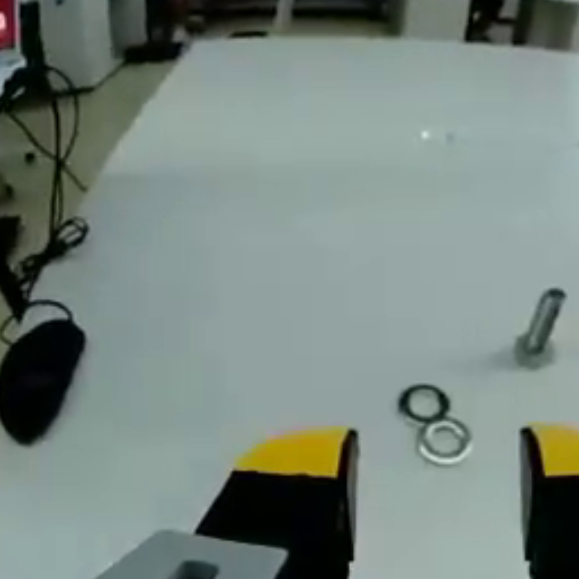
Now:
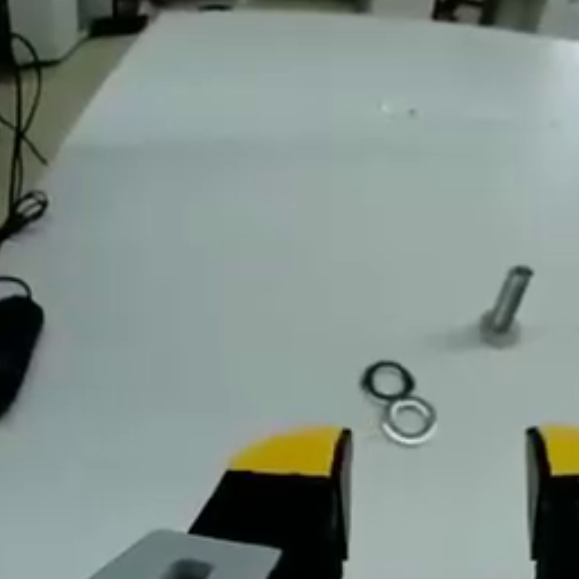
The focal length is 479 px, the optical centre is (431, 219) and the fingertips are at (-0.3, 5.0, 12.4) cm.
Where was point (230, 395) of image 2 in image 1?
[267, 415]
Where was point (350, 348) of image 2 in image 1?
[386, 371]
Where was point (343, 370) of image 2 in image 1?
[379, 393]
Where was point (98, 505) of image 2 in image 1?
[133, 518]
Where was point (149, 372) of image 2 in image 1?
[188, 392]
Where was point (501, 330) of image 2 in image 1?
[535, 351]
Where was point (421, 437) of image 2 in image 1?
[456, 457]
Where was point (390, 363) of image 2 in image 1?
[426, 386]
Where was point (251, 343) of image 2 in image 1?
[288, 366]
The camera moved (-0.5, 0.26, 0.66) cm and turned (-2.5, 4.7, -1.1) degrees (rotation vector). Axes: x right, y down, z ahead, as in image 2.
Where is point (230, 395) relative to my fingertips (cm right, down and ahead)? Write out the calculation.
In image 1: (267, 415)
Lens distortion: too large to triangulate
Estimated depth ≈ 28.0 cm
Right of the camera ≈ -13.2 cm
Down from the camera ≈ 11.5 cm
Offset = (right, down, depth) - fingertips = (-13.2, 11.5, 28.0) - (-0.3, 5.0, 12.4) = (-12.9, 6.5, 15.6) cm
Between the fingers? no
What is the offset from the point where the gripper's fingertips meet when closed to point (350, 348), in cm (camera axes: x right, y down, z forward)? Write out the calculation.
In image 1: (386, 371)
Lens distortion: small
With the camera's turn undone = (386, 371) rotated by (2.5, -4.7, 1.1) degrees = (344, 349)
Disparity in x = 344 - 350 = -6 px, too small to triangulate
Estimated depth ≈ 33.3 cm
Right of the camera ≈ -5.8 cm
Down from the camera ≈ 9.2 cm
Offset = (right, down, depth) - fingertips = (-5.8, 9.2, 33.3) - (-0.3, 5.0, 12.4) = (-5.5, 4.2, 20.9) cm
Between the fingers? no
